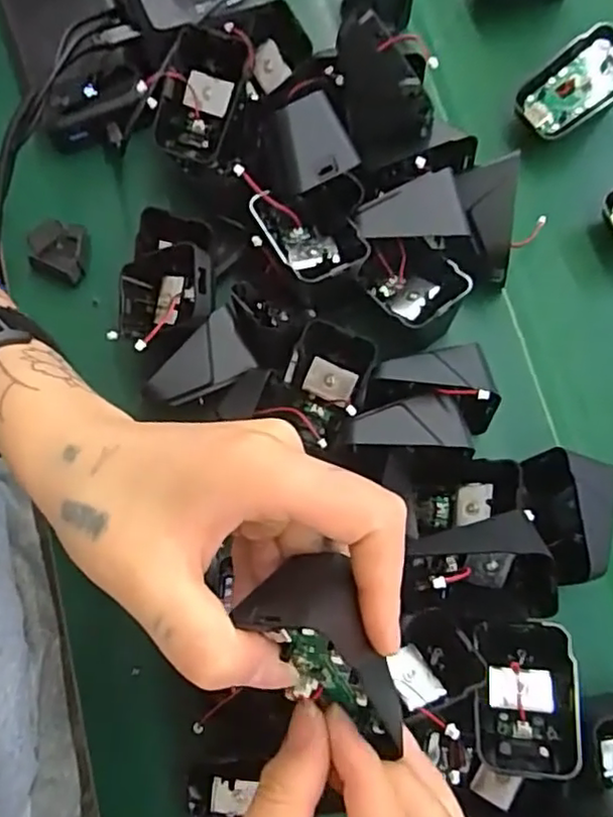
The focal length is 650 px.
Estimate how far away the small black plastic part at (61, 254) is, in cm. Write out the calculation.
Endpoints: (59, 220), (59, 284)
Physical size ≈ 4.0 cm
Size in the image = 284 - 220 = 64 px
Distance = focal length * physical size / size in the image = 650 * 4.0 / 64 = 40.6 cm
